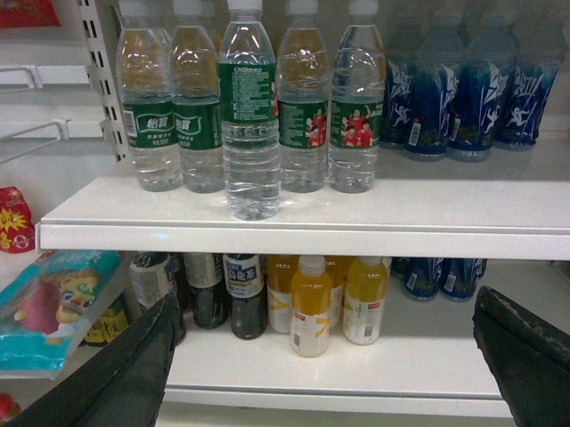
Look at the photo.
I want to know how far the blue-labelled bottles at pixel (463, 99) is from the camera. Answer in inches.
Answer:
21.5 inches or so.
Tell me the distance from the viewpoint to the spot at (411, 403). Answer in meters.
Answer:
About 0.543 meters.
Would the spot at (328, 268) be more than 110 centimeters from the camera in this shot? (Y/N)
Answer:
N.
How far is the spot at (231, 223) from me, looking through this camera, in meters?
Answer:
Approximately 0.406 meters.
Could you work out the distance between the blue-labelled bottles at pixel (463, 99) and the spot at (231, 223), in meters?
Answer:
About 0.411 meters.
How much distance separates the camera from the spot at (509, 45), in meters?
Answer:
About 0.512 meters.
